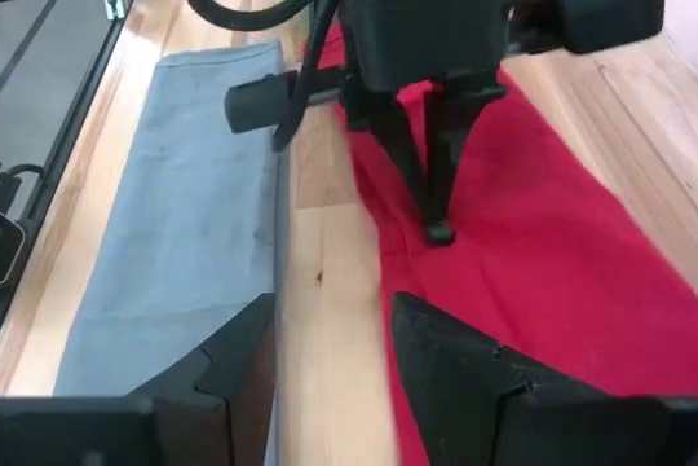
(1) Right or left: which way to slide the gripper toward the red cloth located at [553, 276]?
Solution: Hmm, right.
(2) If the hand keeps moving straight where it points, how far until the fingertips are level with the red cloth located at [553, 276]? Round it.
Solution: 9 centimetres more.
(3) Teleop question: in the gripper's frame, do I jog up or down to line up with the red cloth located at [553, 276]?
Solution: The gripper should go down.
